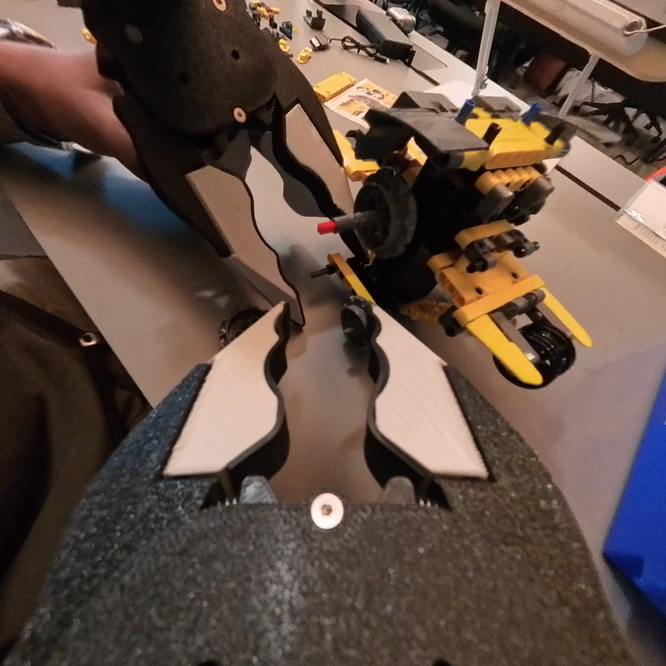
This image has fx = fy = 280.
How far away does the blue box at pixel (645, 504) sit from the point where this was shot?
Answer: 17 cm
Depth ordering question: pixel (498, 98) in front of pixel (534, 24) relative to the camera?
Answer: Yes
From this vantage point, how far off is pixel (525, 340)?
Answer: 13 cm
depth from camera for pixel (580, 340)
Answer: 14 cm
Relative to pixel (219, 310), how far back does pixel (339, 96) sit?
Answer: 19 cm
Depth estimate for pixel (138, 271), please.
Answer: 19 cm
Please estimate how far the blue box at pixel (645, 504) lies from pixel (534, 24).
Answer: 194 cm
